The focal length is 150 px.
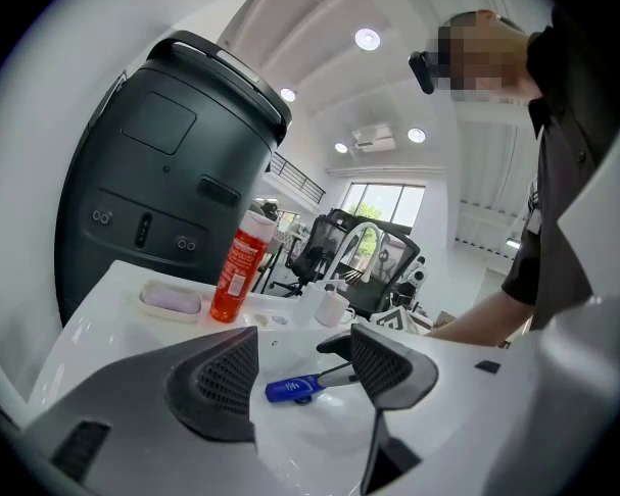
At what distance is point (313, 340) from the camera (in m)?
0.390

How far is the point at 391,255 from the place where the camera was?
911 mm

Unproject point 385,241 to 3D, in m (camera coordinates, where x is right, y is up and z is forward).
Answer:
(0.451, 0.041, 0.872)

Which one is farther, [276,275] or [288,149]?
[288,149]

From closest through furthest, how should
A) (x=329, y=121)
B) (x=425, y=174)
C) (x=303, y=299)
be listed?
(x=303, y=299) → (x=425, y=174) → (x=329, y=121)

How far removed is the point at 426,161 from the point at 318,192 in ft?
14.143

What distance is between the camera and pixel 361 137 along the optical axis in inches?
172.59

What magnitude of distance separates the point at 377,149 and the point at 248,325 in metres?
6.229

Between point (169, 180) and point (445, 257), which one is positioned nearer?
point (169, 180)

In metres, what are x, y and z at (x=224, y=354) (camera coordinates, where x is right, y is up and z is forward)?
(-0.045, -0.056, 0.065)

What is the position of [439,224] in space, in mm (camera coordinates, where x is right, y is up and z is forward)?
(3574, 674, 3542)

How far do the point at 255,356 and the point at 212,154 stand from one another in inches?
16.99

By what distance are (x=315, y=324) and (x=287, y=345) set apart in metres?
0.109

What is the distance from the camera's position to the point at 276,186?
5530 millimetres

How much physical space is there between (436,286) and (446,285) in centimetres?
26.1

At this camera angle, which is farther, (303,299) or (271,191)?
(271,191)

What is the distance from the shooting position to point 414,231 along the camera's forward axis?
4.017m

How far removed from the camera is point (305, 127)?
5.040m

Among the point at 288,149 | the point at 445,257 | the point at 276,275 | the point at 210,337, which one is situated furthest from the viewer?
the point at 288,149

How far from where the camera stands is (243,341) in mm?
83

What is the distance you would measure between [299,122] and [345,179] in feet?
9.574

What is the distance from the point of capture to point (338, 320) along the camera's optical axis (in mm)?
454

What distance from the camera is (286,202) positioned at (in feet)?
20.420
